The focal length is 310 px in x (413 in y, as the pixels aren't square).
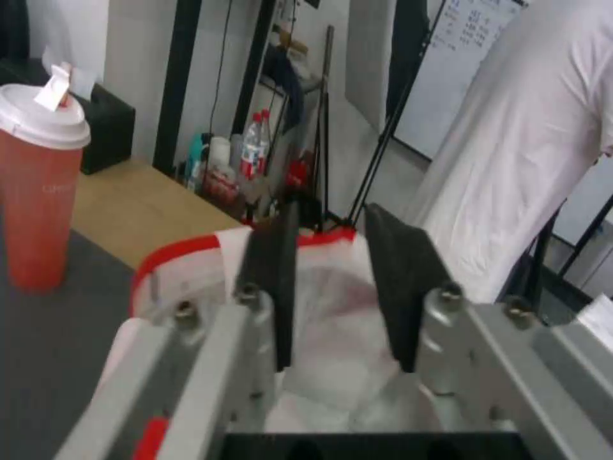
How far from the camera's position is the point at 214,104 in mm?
1128

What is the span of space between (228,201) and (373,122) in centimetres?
86.9

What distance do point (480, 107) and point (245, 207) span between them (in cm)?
72.6

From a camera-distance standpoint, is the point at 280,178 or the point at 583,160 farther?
the point at 280,178

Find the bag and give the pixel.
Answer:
(179, 256)

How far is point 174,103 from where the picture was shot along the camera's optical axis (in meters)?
0.84

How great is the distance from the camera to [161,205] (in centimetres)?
67.9

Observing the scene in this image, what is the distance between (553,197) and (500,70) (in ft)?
0.87

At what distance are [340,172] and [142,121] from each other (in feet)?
6.96

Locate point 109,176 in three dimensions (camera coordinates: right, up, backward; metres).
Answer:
(-0.427, 0.085, -0.663)

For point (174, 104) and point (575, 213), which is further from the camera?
point (575, 213)

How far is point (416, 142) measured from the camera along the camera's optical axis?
230.8cm

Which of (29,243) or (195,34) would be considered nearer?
(29,243)

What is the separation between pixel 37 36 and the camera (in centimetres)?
70.0

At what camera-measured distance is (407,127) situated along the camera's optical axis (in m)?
2.29

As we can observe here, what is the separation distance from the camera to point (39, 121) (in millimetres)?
340

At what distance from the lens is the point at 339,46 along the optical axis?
2.52 metres

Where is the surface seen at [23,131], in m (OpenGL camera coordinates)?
(-0.305, 0.079, -0.330)
